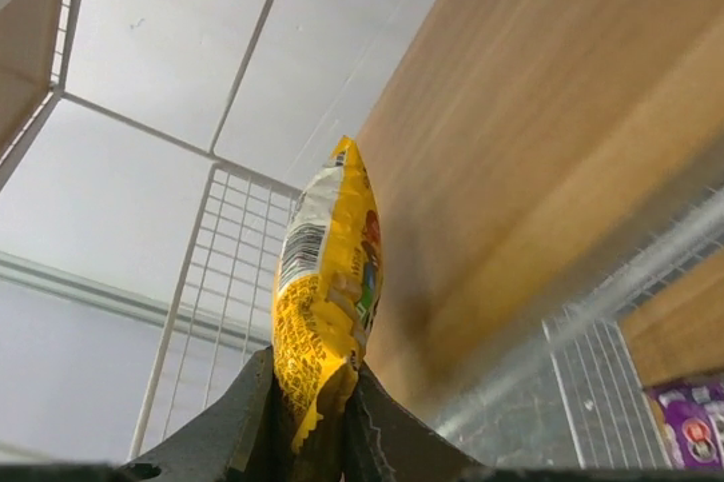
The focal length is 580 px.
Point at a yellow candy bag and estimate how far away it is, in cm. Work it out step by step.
Pixel: (330, 265)
Edges: (273, 345), (361, 364)
Size in pixels = √((361 − 273)² + (364 − 345)²) = 90 px
Physical size ≈ 1.9 cm
Depth = focal length × physical size / size in pixels = 580 × 1.9 / 90 = 12.2 cm
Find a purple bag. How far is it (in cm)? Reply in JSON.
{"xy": [723, 429], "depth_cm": 29.3}
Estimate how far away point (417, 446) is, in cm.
8.4
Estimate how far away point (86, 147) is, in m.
0.569
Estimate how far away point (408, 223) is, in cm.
21.0
